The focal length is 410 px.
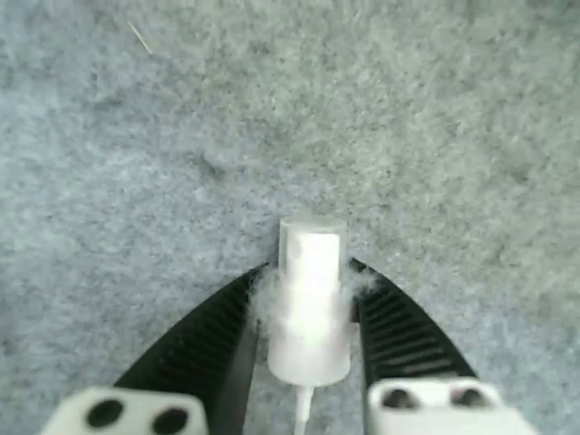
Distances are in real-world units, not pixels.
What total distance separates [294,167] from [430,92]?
38mm

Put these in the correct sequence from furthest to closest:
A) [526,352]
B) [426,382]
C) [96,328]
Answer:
[526,352] > [96,328] > [426,382]

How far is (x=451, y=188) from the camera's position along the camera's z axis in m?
0.109

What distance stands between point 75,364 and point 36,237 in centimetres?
3.5

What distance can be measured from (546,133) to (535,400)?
0.289 ft

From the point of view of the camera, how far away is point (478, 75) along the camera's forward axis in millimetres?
102

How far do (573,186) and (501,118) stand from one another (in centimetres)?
3.2

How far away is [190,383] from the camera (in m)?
0.084

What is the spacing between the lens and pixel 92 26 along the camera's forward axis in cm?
8.5

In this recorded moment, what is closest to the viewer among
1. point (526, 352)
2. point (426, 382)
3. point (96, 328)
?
point (426, 382)

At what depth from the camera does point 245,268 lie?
0.106m

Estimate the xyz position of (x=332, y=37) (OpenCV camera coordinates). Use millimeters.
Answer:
(10, -40, 93)

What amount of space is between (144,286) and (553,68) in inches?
4.63

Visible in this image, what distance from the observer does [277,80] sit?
9.4 centimetres

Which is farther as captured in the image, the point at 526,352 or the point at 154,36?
the point at 526,352

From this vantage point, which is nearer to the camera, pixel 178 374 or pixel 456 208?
pixel 178 374

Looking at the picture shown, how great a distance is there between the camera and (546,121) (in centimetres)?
10.8

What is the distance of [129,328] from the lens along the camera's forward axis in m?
0.105

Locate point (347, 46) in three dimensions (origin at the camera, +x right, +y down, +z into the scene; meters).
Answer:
(0.013, -0.039, 0.095)

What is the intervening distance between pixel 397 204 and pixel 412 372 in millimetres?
42

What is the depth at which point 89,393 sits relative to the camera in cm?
7.6

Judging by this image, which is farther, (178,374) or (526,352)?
(526,352)

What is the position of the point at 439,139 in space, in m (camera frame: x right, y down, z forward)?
(0.038, -0.020, 0.105)
